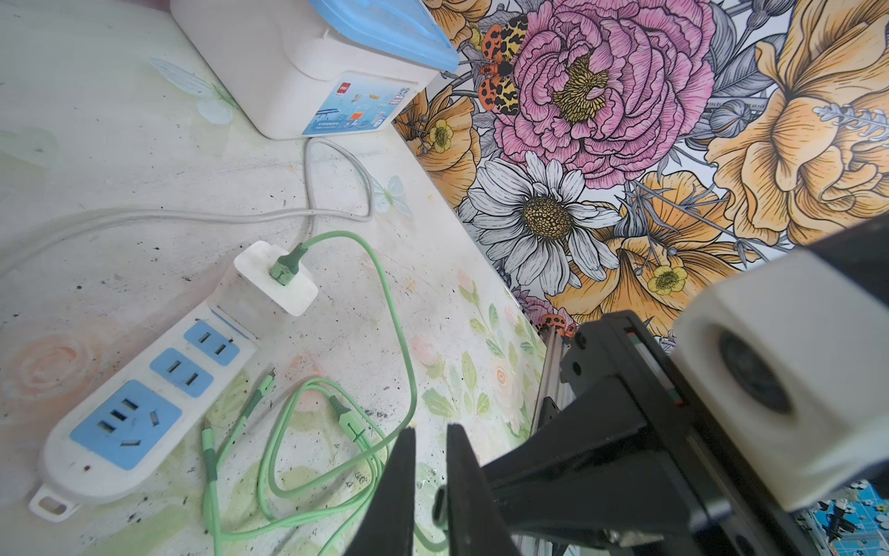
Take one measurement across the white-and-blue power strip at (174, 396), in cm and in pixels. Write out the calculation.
True span ≈ 5.4 cm
Edge pixels: (136, 355), (197, 420)
Span in pixels = √((197 - 136)² + (420 - 355)²) = 89 px
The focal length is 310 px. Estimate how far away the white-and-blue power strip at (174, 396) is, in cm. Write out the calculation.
Distance = focal length · true span / span in pixels = 310 · 5.4 / 89 = 18.8 cm
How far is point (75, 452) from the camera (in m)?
0.160
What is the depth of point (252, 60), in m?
0.332
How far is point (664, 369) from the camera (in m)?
0.131
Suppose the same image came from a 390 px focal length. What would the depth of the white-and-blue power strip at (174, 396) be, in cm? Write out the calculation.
Distance = focal length · true span / span in pixels = 390 · 5.4 / 89 = 23.7 cm
